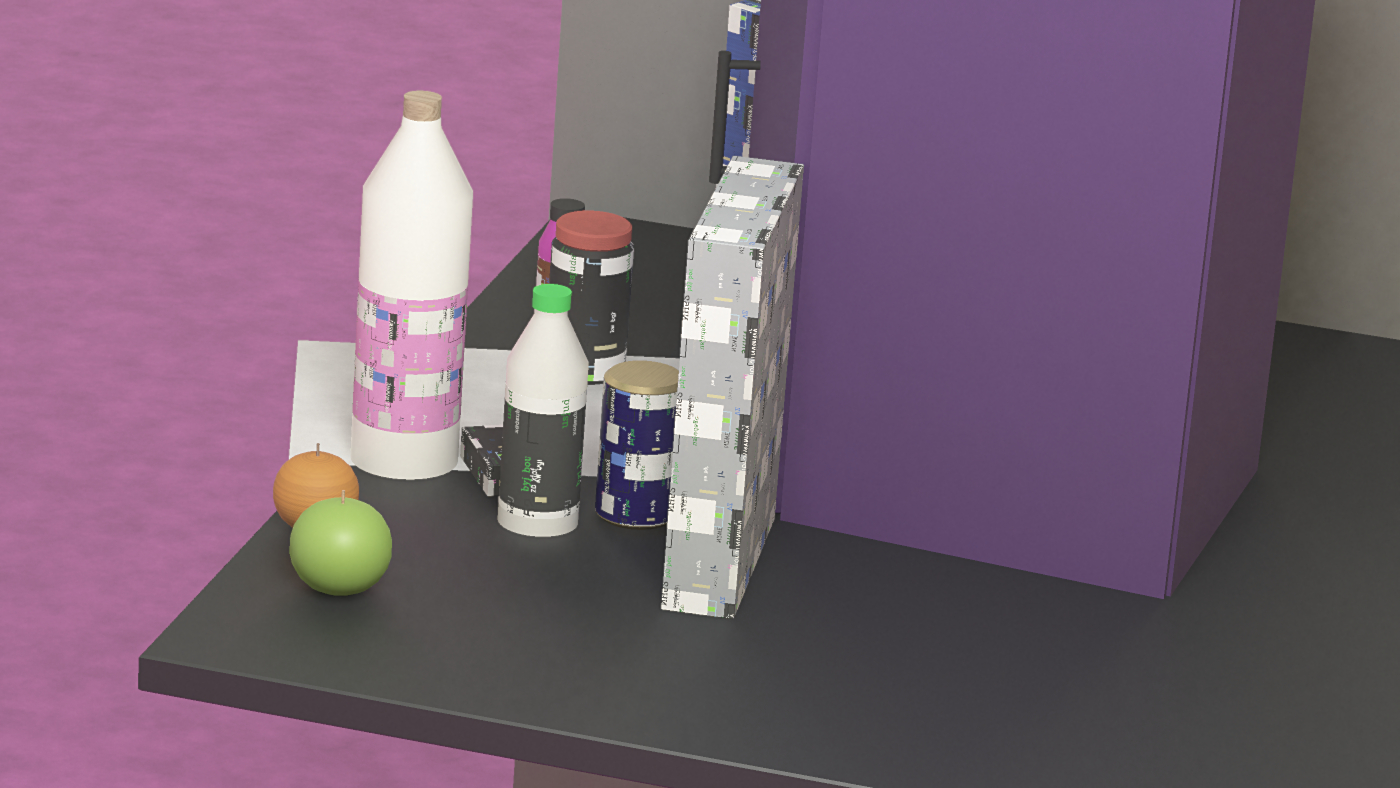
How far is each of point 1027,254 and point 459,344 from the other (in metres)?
0.478

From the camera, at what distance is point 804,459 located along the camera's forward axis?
3.808 m

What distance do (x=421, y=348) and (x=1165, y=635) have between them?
2.093 feet

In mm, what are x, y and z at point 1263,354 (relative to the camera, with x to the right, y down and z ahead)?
(464, -33, 3931)

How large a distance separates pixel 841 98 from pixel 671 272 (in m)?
0.679

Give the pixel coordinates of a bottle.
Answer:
(544, 421)

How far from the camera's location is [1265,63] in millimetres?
3705

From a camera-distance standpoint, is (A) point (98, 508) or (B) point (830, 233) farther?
(A) point (98, 508)

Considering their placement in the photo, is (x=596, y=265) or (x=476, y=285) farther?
(x=476, y=285)

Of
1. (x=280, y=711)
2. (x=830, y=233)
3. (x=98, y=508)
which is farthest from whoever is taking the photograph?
(x=98, y=508)

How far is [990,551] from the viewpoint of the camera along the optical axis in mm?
3779

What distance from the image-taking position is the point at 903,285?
12.234 feet

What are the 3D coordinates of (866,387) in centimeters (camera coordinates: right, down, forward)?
(13.1, -0.5, 376.9)

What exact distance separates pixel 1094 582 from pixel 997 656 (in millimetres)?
169

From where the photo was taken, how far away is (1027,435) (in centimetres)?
373.5

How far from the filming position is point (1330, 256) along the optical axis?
14.146 ft

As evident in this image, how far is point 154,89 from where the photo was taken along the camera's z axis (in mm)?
7395

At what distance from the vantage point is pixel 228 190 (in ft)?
22.927

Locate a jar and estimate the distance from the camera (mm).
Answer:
[596, 283], 4036 mm
